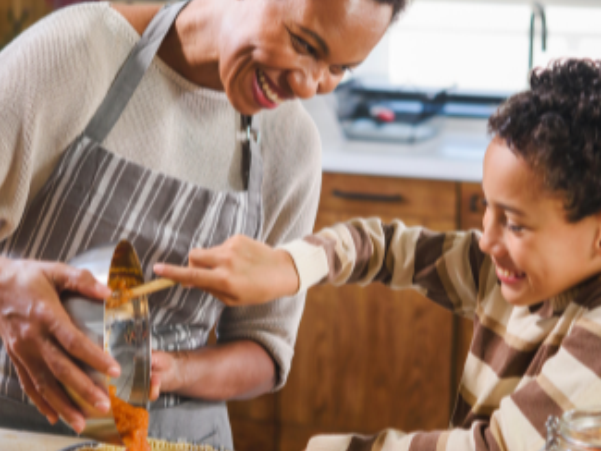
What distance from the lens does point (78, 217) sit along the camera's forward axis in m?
1.30

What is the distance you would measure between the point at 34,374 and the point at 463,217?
1.99 meters

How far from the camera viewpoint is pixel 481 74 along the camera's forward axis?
352 centimetres

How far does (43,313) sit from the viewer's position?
37.8 inches

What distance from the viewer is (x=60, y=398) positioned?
0.98 metres

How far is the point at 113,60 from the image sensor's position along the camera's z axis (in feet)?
4.34

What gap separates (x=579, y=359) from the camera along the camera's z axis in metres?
1.08

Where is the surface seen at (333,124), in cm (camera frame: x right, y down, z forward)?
(10, -31, 347)

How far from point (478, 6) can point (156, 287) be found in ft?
8.72

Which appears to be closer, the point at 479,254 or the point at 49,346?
the point at 49,346

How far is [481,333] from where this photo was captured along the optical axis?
1297mm

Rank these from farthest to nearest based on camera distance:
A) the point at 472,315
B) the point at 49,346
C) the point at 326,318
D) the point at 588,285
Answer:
the point at 326,318 > the point at 472,315 > the point at 588,285 > the point at 49,346

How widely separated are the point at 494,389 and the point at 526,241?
181mm

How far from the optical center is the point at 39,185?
1.30 metres

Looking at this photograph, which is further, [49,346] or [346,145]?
[346,145]

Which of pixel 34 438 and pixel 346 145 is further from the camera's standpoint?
pixel 346 145

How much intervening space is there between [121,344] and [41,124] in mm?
335

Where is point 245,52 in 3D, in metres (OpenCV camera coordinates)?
(-0.06, -0.19, 1.23)

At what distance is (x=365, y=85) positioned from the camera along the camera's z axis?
324 centimetres

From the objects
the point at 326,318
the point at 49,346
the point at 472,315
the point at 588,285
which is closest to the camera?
the point at 49,346

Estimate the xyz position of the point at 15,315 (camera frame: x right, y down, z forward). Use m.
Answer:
(-0.25, 0.08, 0.99)

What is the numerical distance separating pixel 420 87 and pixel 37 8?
1.27 m

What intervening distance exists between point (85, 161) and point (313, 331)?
1832mm
